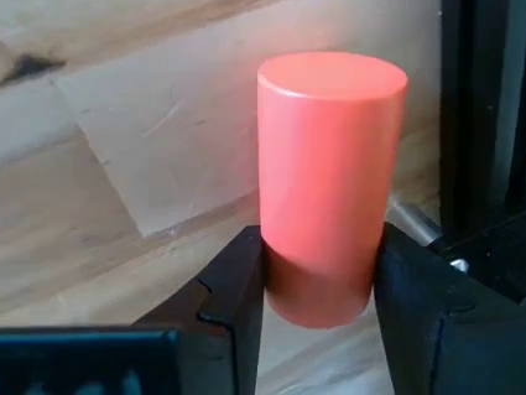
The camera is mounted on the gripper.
In the end effector's frame, the red cylinder at pixel (328, 172)'s up/down displacement from the approach line is 1.1 in up.
The red cylinder at pixel (328, 172) lies at roughly 3.0 in from the camera.
